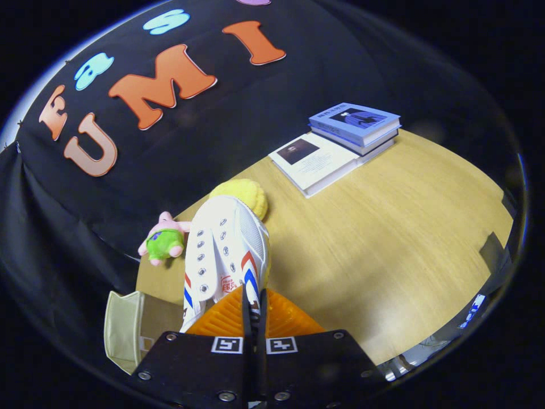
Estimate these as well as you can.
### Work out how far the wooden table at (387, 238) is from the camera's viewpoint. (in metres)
0.284

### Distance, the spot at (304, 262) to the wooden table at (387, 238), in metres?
0.166

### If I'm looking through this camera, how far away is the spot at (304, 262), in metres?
0.335

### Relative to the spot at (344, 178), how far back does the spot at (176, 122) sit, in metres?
0.130

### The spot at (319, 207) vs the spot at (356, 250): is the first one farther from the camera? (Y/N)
Y

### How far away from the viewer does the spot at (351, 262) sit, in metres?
0.292

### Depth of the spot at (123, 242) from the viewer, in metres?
0.778

